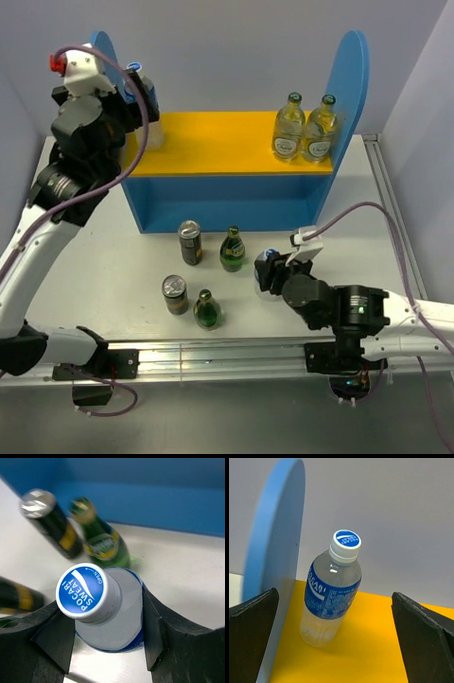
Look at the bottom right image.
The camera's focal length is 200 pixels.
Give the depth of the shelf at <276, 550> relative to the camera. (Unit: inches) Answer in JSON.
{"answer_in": 6.3}
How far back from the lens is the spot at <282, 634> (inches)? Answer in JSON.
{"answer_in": 13.1}
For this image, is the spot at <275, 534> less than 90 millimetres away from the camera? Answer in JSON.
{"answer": false}
